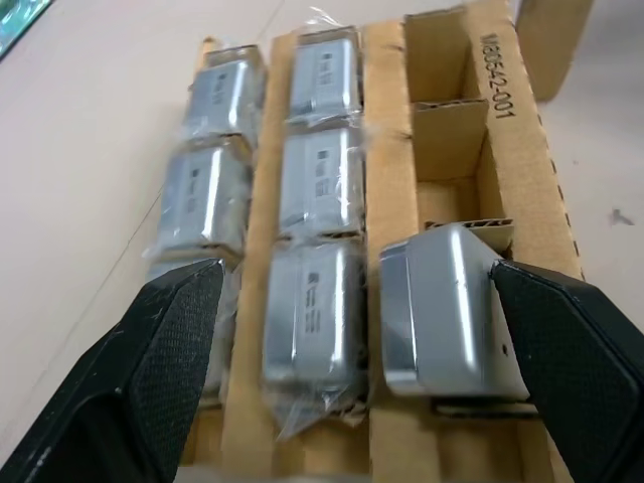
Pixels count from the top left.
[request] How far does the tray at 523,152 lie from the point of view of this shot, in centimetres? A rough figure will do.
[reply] 13
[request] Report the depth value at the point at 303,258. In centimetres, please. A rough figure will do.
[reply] 12
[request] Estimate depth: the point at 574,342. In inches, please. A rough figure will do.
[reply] 3
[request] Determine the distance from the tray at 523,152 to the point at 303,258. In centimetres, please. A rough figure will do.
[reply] 8
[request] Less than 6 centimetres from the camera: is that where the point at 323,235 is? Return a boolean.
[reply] False
